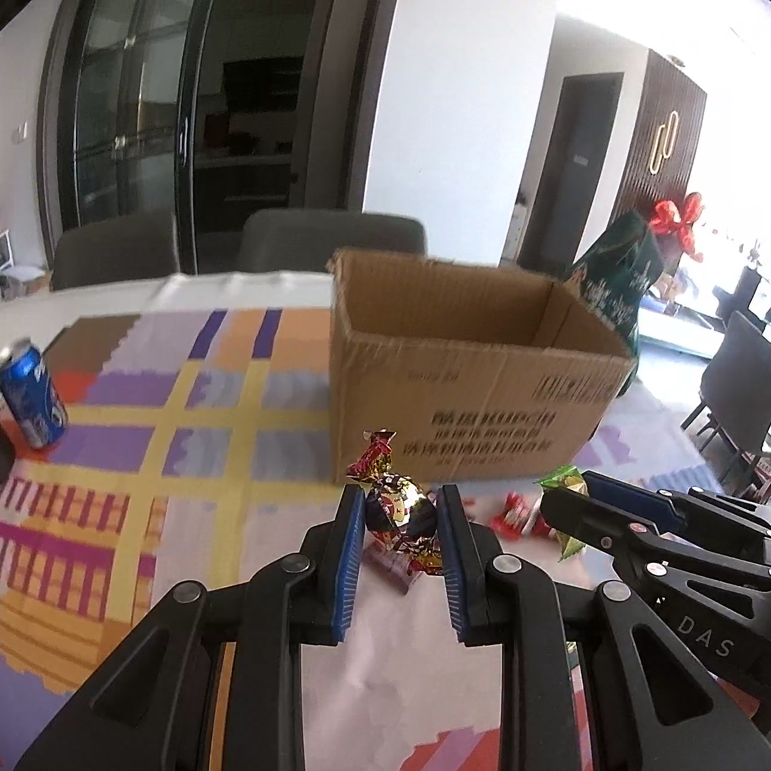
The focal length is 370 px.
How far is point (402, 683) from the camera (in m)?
0.185
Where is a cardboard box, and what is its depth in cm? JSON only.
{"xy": [491, 373], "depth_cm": 23.0}
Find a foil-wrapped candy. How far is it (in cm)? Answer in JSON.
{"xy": [399, 512], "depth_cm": 11.4}
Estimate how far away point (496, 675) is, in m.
0.194
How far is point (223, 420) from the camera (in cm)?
33.4
